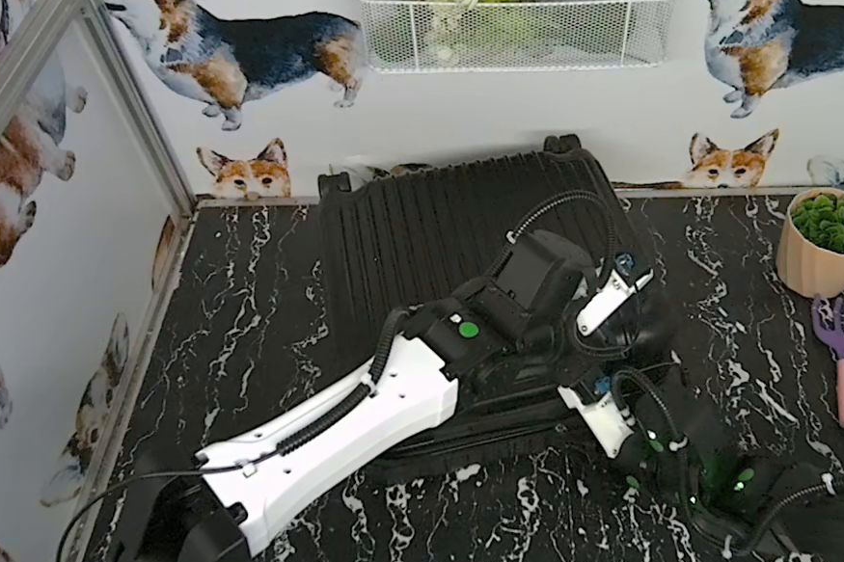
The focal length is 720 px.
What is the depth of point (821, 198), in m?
1.071
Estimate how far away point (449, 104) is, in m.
1.160
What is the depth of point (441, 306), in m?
0.581
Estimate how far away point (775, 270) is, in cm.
113.3
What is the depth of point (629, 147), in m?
1.223
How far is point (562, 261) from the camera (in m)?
0.587
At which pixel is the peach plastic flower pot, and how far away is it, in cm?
(830, 233), 103.7 cm
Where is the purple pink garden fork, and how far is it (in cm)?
(841, 335), 106.6 cm
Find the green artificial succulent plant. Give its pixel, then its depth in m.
(830, 220), 1.049 m
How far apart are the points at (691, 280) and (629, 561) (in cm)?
44.8
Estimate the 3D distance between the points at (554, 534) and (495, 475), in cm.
10.3
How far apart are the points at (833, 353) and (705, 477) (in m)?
0.474
